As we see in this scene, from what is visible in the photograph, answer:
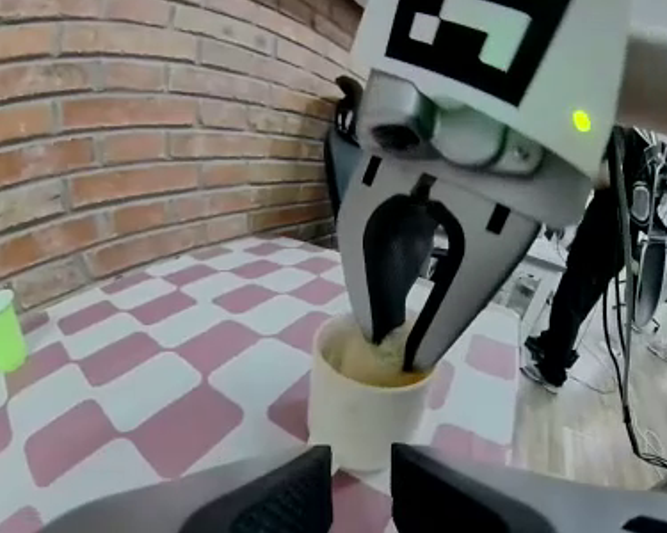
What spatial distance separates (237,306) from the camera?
0.370 meters

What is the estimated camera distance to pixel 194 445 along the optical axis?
0.171m

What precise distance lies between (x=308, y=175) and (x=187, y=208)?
38.8cm

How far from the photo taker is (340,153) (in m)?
0.639

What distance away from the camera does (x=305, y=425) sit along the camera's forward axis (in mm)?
198

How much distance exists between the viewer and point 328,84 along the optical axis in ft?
2.473

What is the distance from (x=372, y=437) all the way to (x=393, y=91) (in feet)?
0.572

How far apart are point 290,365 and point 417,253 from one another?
7.07 inches

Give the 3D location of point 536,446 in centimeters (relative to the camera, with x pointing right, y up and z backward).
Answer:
(93.0, -80.5, -85.0)

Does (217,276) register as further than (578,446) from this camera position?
No

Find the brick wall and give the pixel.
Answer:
[61,98]

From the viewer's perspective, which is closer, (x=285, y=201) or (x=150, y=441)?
(x=150, y=441)

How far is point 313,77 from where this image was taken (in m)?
0.702

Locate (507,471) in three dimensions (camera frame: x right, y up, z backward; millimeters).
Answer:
(51, -59, -54)

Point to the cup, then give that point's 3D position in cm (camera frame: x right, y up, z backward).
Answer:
[367, 421], at (1.8, -8.8, -13.5)

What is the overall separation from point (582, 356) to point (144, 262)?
8.505 feet

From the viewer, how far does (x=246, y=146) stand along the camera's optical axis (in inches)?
23.79

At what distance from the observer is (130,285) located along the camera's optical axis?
1.343ft

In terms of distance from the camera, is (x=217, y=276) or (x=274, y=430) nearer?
(x=274, y=430)
